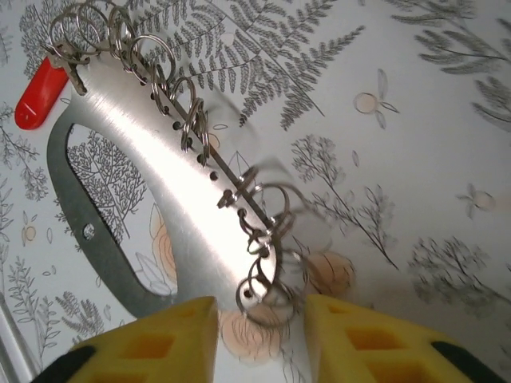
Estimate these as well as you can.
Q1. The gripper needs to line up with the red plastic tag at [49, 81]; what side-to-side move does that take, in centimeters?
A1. left: 11

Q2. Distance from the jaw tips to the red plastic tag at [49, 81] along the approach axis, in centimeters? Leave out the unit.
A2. 11

